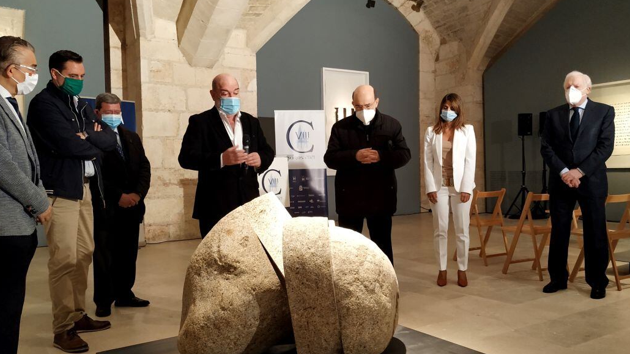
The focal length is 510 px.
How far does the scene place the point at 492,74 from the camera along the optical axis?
1040cm

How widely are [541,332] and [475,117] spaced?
7.91 metres

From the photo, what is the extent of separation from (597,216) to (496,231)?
3.73 metres

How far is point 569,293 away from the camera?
407cm

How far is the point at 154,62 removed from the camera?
23.1 feet

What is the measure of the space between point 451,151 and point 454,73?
677 cm

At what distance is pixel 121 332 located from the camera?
327 centimetres

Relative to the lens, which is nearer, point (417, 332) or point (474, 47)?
point (417, 332)

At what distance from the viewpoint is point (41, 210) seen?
91.2 inches

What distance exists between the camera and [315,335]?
6.98ft

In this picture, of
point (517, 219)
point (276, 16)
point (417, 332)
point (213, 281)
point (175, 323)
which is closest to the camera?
point (213, 281)

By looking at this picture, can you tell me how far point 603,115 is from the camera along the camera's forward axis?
3967mm

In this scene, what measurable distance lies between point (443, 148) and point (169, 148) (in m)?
4.25

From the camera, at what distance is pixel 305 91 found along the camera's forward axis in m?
9.09

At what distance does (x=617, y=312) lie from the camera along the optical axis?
3547 millimetres

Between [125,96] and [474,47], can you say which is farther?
[474,47]

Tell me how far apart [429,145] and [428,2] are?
264 inches

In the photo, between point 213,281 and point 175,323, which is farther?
point 175,323

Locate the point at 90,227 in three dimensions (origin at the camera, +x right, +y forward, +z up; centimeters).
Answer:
(-140, 319, -32)

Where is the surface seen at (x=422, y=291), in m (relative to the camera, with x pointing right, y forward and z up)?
(0.88, 4.20, -0.93)

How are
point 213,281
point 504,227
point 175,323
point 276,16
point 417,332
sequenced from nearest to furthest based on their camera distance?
point 213,281, point 417,332, point 175,323, point 504,227, point 276,16

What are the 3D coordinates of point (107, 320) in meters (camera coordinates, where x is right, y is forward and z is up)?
(-1.46, 3.60, -1.01)

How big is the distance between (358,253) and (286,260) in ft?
1.06
